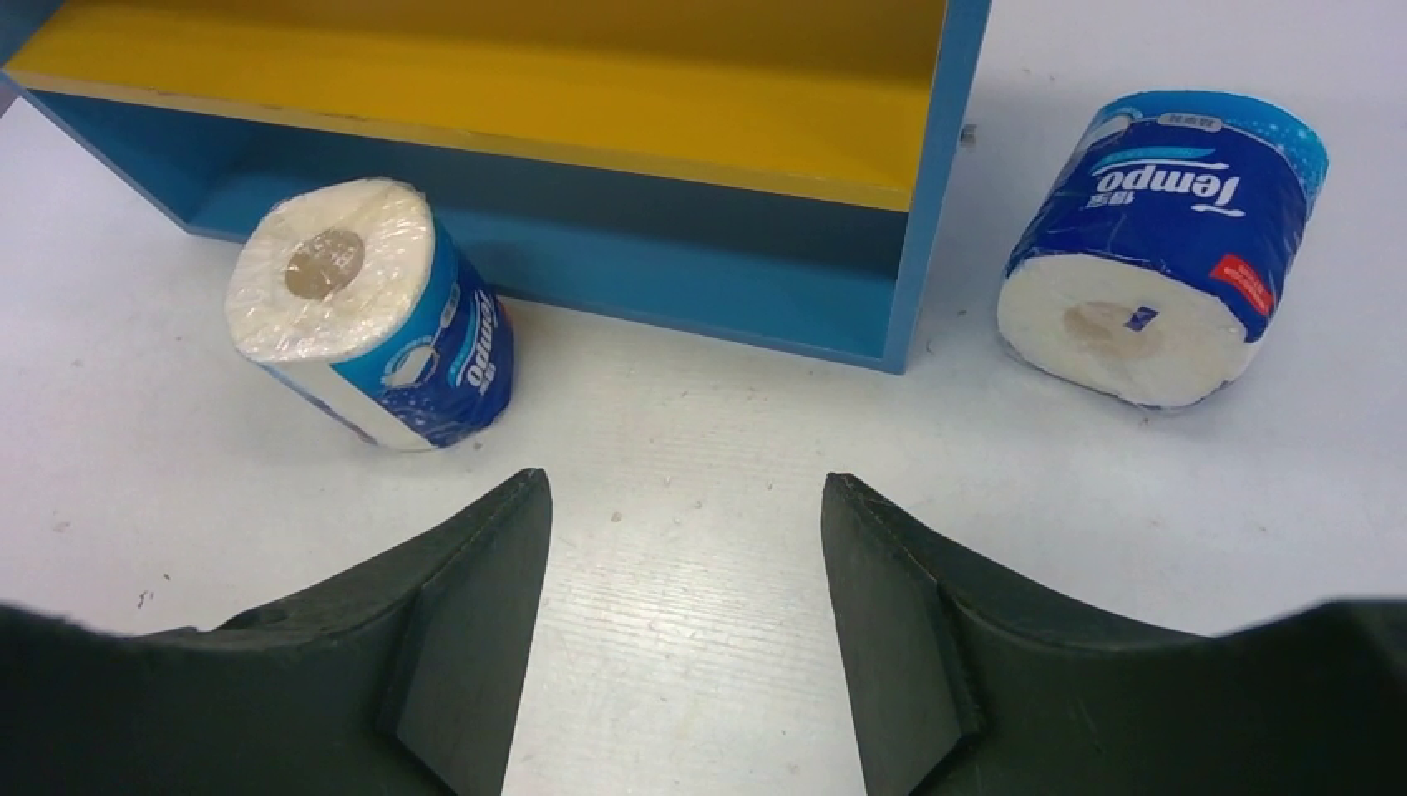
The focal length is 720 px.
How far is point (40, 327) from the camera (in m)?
0.496
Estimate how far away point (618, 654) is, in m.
0.346
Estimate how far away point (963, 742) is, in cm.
7.1
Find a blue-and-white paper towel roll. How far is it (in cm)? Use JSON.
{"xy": [1160, 241], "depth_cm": 28.7}
